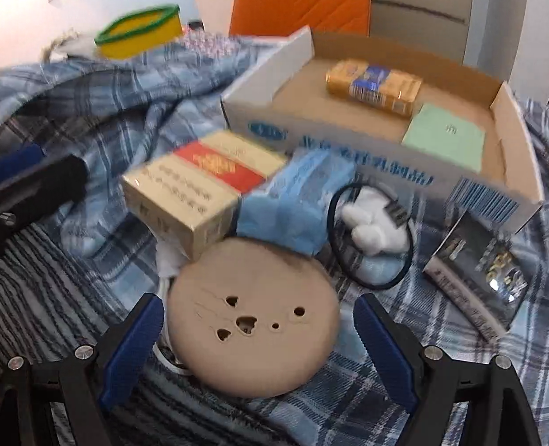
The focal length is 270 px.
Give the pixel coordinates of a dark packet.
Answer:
(480, 269)

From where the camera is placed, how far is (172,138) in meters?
0.20

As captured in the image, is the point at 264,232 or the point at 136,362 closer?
the point at 136,362

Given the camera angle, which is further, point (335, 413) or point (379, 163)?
point (379, 163)

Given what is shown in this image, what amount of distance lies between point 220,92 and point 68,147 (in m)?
0.17

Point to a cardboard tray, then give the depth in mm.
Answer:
[369,154], 158 mm

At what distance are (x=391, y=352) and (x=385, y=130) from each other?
0.596ft

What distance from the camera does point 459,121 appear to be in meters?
0.20

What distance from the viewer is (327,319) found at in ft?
0.38

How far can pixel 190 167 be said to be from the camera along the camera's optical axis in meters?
0.14

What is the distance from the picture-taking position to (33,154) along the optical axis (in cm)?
12.0

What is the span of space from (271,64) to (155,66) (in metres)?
0.14

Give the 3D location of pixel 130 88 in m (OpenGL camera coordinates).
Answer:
(-0.149, 0.142, -0.229)

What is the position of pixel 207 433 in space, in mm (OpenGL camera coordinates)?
(-26, -87, -85)

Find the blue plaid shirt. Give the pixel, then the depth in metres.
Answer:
(104, 101), 0.205 metres

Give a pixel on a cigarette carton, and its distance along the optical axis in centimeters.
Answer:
(206, 185), 13.0 centimeters

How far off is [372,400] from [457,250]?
86 mm

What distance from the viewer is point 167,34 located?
303 millimetres

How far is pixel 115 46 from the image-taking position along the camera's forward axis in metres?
0.29

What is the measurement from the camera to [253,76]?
0.20 m

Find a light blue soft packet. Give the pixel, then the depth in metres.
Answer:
[294,198], 0.124 metres

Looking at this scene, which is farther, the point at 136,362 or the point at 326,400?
the point at 326,400

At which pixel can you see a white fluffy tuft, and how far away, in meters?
(369,220), 0.131 meters
